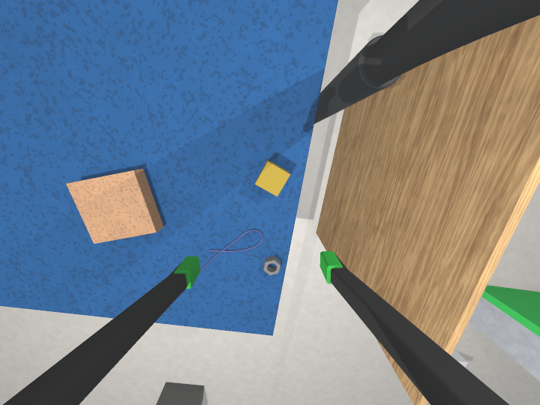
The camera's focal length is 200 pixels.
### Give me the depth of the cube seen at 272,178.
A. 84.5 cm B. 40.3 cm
B. 40.3 cm

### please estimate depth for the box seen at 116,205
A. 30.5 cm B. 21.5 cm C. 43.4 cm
C. 43.4 cm

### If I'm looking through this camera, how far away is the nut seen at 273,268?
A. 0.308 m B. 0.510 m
B. 0.510 m

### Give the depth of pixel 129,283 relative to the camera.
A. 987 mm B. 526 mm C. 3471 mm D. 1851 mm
B. 526 mm

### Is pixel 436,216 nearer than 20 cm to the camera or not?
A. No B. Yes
A. No

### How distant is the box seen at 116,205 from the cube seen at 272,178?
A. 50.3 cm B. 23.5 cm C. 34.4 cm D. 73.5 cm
C. 34.4 cm

